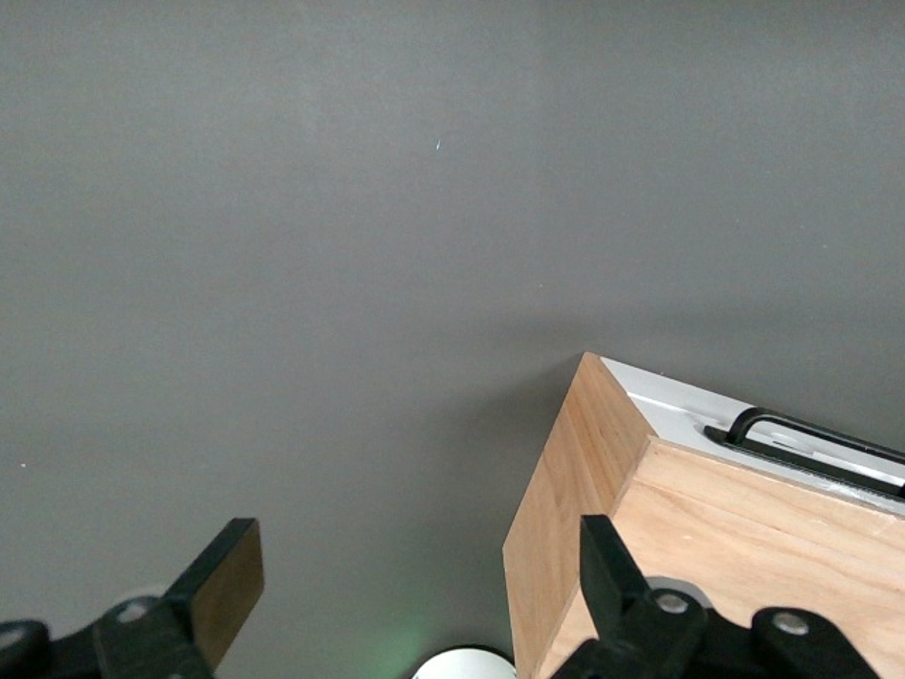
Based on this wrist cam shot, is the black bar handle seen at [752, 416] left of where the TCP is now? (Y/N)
N
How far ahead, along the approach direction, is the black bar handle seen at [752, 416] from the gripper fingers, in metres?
The black bar handle seen at [752, 416]: 0.253 metres.
